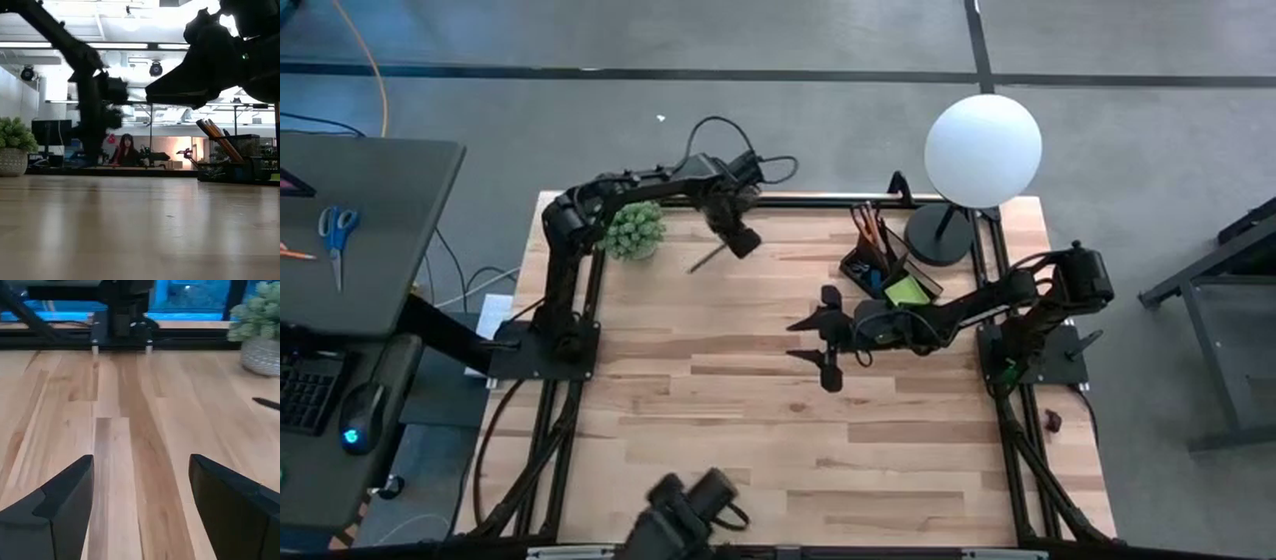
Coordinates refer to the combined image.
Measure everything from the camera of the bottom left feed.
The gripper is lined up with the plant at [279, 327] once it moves 0.219 metres right and 0.054 metres up.
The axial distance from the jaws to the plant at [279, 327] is 0.295 metres.
